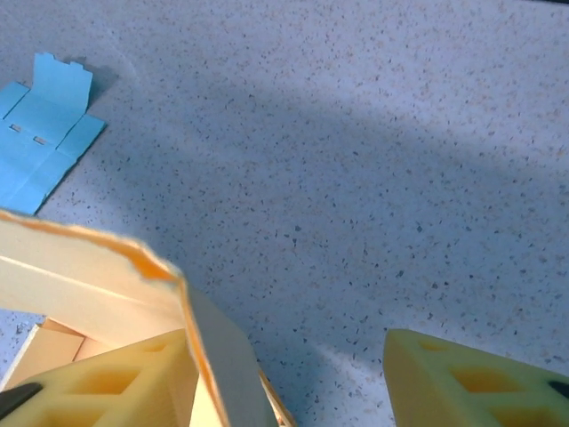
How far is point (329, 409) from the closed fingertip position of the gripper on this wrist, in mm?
121

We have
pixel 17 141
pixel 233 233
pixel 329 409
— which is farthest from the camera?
pixel 17 141

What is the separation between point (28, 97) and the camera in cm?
37.7

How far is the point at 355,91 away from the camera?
0.909ft

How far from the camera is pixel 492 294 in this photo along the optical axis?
194mm

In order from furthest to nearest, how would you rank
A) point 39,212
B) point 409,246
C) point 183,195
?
point 39,212, point 183,195, point 409,246

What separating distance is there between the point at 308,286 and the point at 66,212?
22.1 cm

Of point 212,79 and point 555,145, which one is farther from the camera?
point 212,79

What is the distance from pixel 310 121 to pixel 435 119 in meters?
0.092

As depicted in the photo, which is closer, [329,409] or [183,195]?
[329,409]

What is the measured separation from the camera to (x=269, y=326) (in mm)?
216

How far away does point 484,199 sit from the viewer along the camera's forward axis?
0.217 meters

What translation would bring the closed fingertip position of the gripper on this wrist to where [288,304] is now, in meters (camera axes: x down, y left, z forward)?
(0.020, 0.000, 0.125)

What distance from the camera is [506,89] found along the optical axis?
0.807ft

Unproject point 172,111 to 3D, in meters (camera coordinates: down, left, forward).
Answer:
(-0.096, 0.103, 0.316)

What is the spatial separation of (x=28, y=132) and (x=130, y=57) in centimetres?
12.9

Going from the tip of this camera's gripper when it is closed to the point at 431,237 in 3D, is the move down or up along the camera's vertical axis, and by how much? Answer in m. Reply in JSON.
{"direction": "up", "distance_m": 0.022}

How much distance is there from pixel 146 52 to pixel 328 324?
333 millimetres

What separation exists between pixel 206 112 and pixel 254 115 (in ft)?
0.152

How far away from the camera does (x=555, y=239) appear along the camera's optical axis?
0.649 feet

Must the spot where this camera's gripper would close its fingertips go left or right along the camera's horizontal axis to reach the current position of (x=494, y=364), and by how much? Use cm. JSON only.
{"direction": "right", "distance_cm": 4.1}

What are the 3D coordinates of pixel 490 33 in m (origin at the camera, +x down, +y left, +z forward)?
(-0.144, -0.161, 0.270)

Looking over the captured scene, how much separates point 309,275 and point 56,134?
292mm

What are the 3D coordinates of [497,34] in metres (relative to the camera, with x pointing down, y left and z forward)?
(-0.142, -0.165, 0.268)

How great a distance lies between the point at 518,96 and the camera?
241 mm

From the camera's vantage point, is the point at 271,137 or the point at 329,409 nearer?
the point at 329,409

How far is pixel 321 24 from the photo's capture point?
32.0 centimetres
